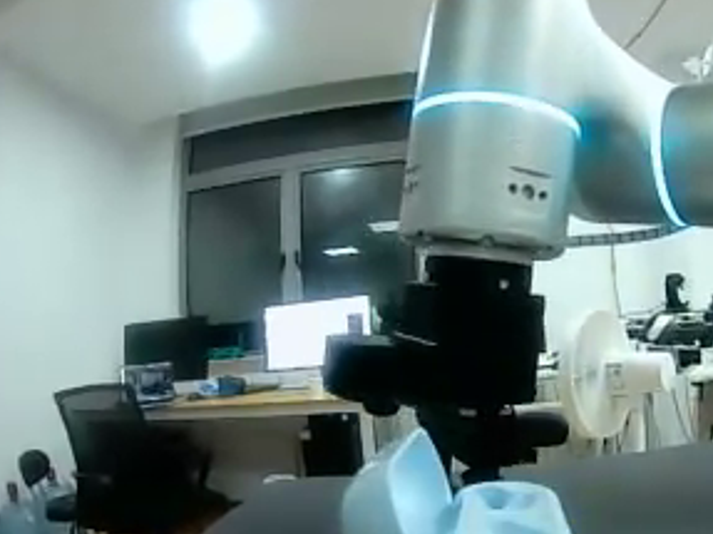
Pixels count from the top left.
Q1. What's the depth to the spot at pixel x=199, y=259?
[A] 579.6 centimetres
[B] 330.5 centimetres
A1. B

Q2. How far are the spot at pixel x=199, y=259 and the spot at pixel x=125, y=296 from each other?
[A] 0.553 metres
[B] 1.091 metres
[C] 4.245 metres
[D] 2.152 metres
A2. A

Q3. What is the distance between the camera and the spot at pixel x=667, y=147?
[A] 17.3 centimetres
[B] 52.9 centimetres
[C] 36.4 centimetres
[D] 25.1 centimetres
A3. D

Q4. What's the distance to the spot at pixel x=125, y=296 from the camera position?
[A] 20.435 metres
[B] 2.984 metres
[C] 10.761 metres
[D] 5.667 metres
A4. B

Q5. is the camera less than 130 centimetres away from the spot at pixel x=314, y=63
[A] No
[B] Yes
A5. A

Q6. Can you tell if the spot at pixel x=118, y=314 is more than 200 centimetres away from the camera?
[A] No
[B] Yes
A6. B

